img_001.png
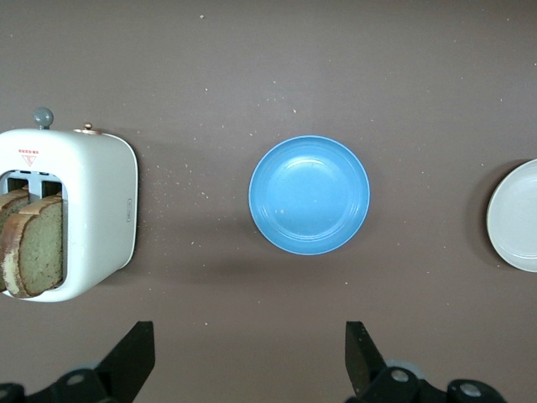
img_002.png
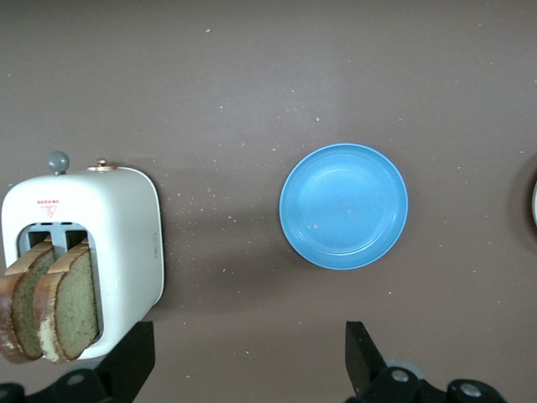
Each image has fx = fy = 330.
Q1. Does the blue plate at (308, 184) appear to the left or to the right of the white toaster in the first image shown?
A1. right

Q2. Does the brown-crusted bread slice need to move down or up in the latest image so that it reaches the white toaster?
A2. up

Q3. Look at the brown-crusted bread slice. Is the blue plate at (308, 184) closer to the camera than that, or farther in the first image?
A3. farther

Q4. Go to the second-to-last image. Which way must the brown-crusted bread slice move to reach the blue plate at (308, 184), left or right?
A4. right

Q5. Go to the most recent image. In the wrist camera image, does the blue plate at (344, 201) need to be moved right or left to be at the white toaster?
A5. left

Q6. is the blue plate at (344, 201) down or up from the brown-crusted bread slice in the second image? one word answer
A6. up

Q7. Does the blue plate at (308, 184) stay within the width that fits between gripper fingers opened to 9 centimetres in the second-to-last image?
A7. No

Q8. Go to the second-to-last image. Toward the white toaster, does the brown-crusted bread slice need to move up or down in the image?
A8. up

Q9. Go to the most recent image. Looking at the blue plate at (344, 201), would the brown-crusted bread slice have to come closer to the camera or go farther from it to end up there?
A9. farther

